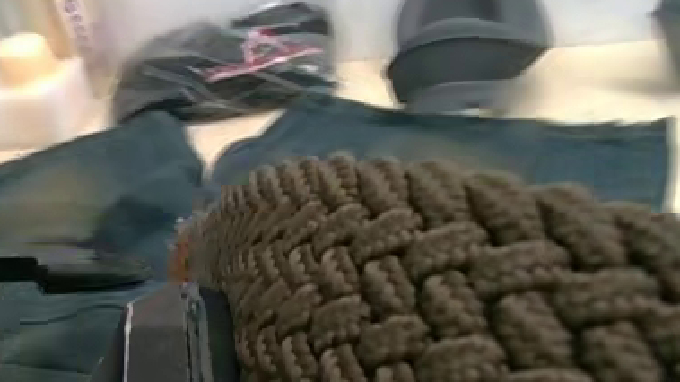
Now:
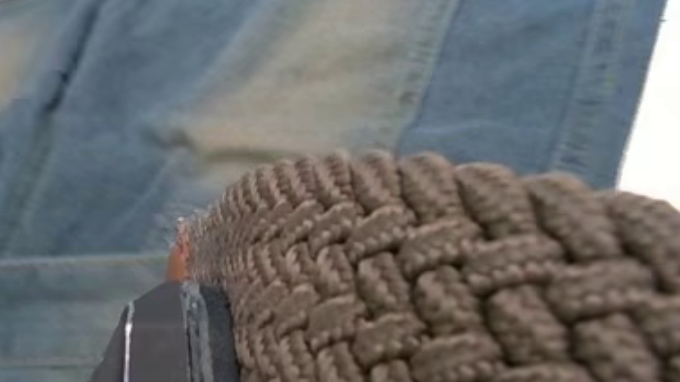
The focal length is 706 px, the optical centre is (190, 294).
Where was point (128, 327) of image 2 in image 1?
on the gripper
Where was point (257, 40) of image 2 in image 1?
hidden
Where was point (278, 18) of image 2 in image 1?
hidden
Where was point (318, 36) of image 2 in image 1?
hidden
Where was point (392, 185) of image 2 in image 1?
on the gripper
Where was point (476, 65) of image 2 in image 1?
hidden
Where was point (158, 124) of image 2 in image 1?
hidden
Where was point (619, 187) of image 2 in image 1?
out of view
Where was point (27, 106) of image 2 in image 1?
hidden
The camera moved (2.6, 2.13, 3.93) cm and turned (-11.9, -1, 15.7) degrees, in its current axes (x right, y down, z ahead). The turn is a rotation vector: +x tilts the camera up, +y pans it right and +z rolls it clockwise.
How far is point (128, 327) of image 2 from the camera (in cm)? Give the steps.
Match in image 1: it moves with the camera, so can't triangulate
Depth ≈ 7.5 cm
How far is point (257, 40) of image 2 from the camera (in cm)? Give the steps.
Match in image 1: hidden, so can't triangulate
Depth ≈ 37.4 cm
